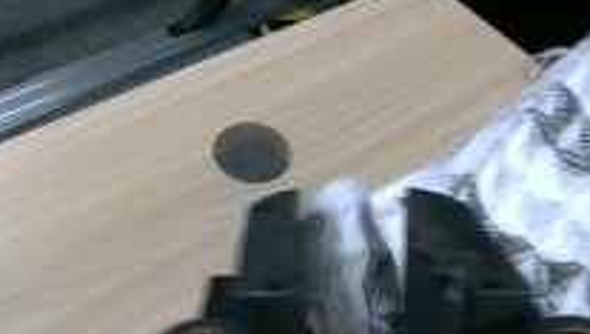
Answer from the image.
The surface at (x=303, y=27) lies at a distance from the surface at (x=560, y=101) of about 33.4 cm.
The surface at (x=112, y=41) lies at a distance from the surface at (x=9, y=98) of about 27.0 cm.
The surface at (x=394, y=69) lies at a distance from the surface at (x=41, y=81) of about 95.2 cm.
In this image, the depth of the surface at (x=303, y=27) is roughly 47.7 cm.
From the look of it, the surface at (x=112, y=41) is 136.1 cm from the camera.
